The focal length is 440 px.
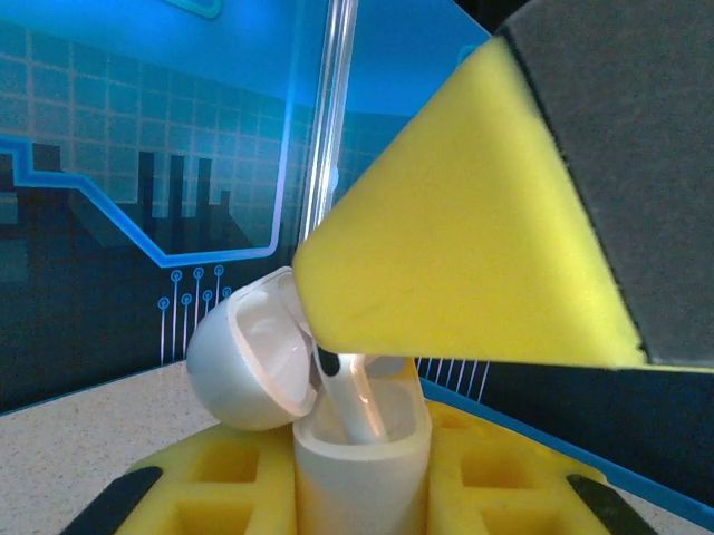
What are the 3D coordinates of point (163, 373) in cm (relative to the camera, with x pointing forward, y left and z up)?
(59.8, 26.8, -14.8)

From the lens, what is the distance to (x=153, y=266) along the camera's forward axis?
1.955 ft

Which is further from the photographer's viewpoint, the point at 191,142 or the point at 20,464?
the point at 191,142

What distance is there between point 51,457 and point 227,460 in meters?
0.47

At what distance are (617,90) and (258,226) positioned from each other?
28.09 inches

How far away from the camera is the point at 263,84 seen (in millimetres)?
660

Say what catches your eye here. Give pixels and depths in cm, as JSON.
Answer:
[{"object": "open charging case", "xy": [359, 485], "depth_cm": 5.6}]

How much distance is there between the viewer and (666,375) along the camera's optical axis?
1.700ft

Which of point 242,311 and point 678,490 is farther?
point 678,490

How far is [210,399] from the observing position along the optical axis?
60 millimetres

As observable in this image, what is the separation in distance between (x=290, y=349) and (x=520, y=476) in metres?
0.04

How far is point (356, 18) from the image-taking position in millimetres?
726

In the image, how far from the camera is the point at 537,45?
0.133 feet

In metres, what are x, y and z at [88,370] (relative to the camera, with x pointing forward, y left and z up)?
(0.558, 0.348, -0.135)

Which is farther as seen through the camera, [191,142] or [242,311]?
[191,142]

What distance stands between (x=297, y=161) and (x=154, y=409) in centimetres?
44.9

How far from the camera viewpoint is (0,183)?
439 mm

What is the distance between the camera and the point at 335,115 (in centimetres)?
75.1
